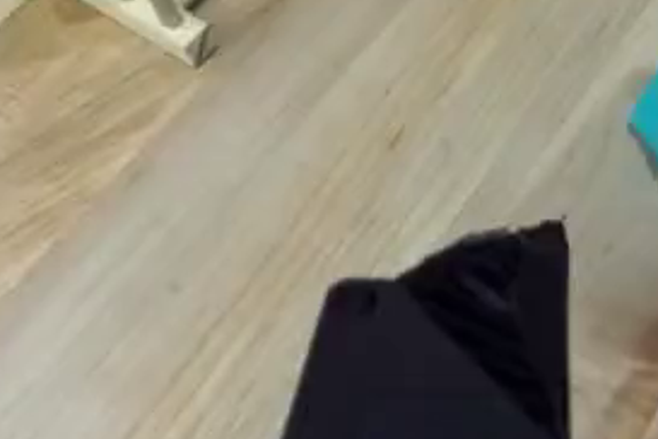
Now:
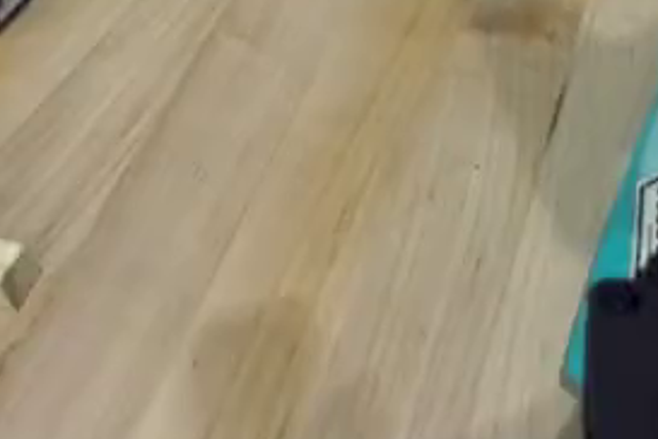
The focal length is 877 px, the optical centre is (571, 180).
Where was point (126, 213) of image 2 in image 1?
out of view
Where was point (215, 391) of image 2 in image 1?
[410, 51]
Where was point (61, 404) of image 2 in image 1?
[316, 29]
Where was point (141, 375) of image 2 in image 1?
[367, 27]
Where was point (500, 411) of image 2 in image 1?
[587, 120]
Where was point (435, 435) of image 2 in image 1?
[540, 121]
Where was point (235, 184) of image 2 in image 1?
out of view
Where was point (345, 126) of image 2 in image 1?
out of view
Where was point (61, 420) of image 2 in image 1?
[314, 39]
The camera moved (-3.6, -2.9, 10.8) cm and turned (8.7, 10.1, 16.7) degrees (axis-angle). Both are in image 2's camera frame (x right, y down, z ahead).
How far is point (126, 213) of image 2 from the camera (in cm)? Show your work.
Match in image 1: out of view, so can't triangulate
Depth by eye ~ 28.9 cm
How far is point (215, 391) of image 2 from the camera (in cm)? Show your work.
Match in image 1: (410, 51)
Lens distortion: small
With the camera's turn undone = (410, 51) rotated by (-8.7, -10.1, -16.7) degrees = (234, 257)
Shift in y = 257 - 391 = -134 px
Pixels from centre = 257 - 180 = 77 px
Depth = (focal length * move down - pixels from centre * move ahead) / shift = (877 * (-2.9) - 77 * 10.8) / (-134) = (-2543.3 - 831.6) / (-134) = -3374.9 / (-134) = 25.2 cm
